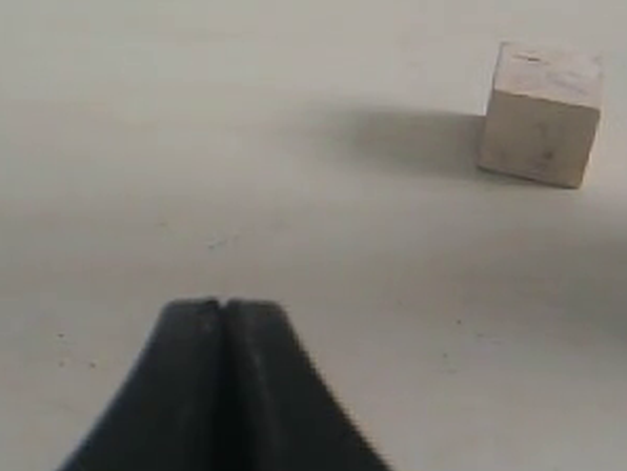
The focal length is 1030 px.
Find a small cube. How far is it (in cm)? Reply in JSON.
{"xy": [541, 127], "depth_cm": 39.8}
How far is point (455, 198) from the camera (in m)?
0.403
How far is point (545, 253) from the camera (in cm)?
38.0
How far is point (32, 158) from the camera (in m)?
0.419
